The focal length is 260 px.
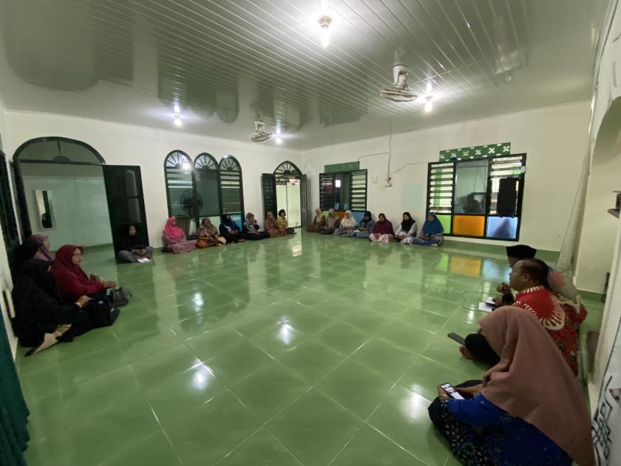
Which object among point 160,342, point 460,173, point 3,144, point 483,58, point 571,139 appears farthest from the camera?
point 460,173

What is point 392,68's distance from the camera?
3.57 m

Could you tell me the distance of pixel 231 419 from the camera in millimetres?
1701

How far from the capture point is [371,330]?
9.00 ft

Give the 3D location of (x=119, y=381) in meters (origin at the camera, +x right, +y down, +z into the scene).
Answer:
(-1.51, 1.17, 2.08)

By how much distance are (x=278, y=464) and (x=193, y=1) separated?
3463 millimetres

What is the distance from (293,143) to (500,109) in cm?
561

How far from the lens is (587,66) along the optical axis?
11.8ft

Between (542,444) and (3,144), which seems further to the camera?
(3,144)

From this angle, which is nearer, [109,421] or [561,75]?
[109,421]

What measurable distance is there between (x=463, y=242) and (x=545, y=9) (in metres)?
5.27

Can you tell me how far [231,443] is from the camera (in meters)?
1.54

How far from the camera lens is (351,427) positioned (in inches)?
64.4

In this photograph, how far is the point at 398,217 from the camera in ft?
26.1

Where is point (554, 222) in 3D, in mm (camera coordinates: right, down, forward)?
(5194, -228, 5613)

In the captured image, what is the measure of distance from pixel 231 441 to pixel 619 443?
1813mm

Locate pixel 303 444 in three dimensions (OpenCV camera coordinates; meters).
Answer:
(-0.04, 1.22, 1.53)

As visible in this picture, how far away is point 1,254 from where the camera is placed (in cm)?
264

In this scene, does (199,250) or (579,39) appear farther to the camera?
(199,250)

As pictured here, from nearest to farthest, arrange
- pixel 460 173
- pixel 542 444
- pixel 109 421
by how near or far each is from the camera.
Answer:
pixel 542 444
pixel 109 421
pixel 460 173

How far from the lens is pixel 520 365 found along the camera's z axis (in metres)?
1.10

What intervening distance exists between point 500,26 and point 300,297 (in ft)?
12.4

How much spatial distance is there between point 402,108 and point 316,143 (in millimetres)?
4103
